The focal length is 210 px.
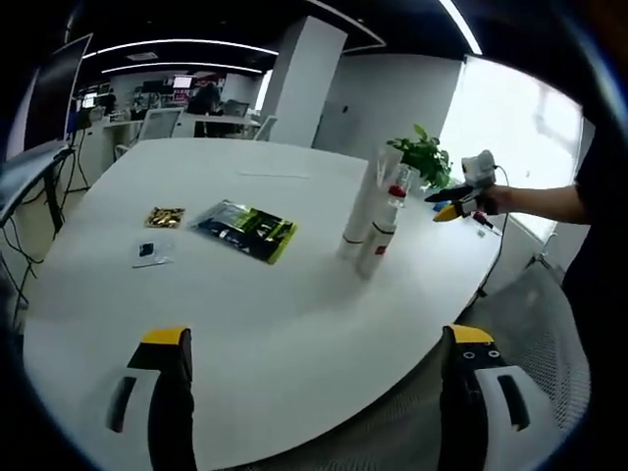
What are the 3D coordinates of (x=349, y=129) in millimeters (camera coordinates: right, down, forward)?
(531, -1779, 3125)

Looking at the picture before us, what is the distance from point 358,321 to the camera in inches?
9.11

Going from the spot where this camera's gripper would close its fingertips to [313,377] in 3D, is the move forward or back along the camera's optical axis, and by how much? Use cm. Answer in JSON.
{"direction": "forward", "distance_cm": 3.5}

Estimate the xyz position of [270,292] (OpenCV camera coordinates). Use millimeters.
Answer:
(-56, 67, 234)

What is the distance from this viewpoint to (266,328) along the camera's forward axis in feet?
0.629

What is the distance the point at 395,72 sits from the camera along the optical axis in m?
2.236

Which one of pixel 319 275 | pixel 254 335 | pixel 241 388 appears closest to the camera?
pixel 241 388

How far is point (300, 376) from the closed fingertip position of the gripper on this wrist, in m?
0.085

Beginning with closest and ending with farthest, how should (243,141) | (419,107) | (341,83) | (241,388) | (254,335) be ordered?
(241,388), (254,335), (243,141), (419,107), (341,83)

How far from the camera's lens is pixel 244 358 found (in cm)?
15.7

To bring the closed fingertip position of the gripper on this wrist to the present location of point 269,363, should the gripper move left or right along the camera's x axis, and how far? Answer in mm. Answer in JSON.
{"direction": "left", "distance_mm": 42}

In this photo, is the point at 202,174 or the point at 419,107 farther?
the point at 419,107

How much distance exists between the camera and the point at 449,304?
0.983 feet

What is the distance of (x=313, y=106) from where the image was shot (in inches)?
106.62

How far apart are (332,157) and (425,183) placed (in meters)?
0.552

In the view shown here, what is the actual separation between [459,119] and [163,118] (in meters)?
3.069

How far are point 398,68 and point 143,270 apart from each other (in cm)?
353.0

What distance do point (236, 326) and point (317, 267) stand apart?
0.481 feet

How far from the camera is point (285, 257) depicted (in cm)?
29.5

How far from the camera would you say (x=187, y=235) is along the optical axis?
268mm

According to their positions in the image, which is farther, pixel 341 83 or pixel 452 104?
pixel 341 83

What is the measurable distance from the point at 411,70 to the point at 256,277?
3.330 metres

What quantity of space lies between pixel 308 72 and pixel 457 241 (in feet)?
9.734

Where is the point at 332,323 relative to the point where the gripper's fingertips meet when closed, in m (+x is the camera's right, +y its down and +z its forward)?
(0.019, 0.049, 0.096)

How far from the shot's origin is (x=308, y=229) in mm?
383

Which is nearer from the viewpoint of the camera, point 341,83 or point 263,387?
point 263,387

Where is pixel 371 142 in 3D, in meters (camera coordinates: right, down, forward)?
(0.810, -1.408, 2.862)
